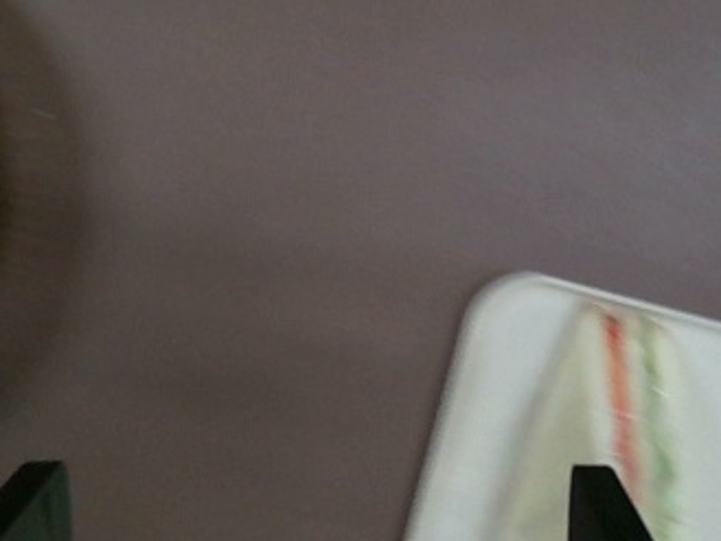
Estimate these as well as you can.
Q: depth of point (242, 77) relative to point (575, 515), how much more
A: Close to 11.9 inches.
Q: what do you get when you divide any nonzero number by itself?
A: Any nonzero number divided by itself is 1.
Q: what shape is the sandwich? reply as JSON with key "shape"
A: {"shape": "triangular wedge"}
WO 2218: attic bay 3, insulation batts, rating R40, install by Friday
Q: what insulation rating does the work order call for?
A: The work order calls for a rating of R40.
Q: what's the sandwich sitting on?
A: The sandwich is on a white tray.
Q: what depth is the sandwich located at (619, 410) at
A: The depth is 17.4 inches.
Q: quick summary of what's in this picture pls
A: A blurry view of a brownish-grey surface with a sandwich wedge on a white tray at lower right, a round brown object cut off at the left edge, and dark gripper tips at the bottom.
